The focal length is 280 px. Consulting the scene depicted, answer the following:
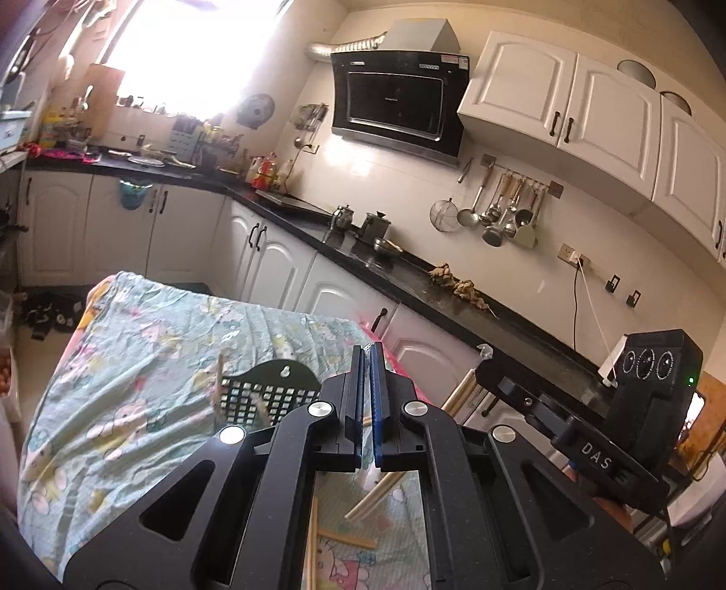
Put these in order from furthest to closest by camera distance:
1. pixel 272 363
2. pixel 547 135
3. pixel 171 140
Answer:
pixel 171 140 → pixel 547 135 → pixel 272 363

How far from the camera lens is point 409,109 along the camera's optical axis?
122.4 centimetres

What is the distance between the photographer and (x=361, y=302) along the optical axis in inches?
37.76

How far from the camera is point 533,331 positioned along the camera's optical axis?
1.09 meters

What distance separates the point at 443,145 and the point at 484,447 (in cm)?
142.2

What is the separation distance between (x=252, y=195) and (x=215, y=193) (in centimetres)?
23.7

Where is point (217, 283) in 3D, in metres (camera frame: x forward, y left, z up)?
(1.517, 0.869, 0.033)

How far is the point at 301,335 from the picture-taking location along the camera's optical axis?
2.274 feet

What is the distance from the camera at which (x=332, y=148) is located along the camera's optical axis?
171.9cm

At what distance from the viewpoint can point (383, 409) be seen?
8.1 cm

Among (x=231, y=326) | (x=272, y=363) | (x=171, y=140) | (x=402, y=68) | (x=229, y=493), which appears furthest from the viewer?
(x=171, y=140)

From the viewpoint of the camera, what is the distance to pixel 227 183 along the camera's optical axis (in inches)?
58.34

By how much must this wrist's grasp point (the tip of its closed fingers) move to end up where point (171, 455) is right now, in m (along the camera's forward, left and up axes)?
(0.127, 0.255, -0.187)

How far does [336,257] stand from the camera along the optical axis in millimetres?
995

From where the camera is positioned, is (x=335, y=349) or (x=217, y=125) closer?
(x=335, y=349)

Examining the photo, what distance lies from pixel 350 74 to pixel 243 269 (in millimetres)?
1282

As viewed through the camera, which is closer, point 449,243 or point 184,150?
point 449,243

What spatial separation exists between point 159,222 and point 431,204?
1448 mm

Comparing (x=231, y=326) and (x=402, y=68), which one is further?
(x=402, y=68)

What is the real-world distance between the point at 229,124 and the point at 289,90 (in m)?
0.58

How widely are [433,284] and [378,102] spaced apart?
106.0 centimetres

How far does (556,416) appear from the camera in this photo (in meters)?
0.11

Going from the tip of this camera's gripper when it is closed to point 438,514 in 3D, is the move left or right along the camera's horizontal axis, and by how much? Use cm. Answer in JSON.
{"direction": "right", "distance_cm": 1.6}

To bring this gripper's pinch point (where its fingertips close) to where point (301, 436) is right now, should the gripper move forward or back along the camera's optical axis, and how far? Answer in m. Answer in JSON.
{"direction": "back", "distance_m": 0.065}

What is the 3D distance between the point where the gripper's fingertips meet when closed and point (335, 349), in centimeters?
58.5

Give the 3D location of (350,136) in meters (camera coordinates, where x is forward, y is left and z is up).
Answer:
(1.592, 0.079, 0.967)

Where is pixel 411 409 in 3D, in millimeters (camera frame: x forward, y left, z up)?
(78, -15, -36)
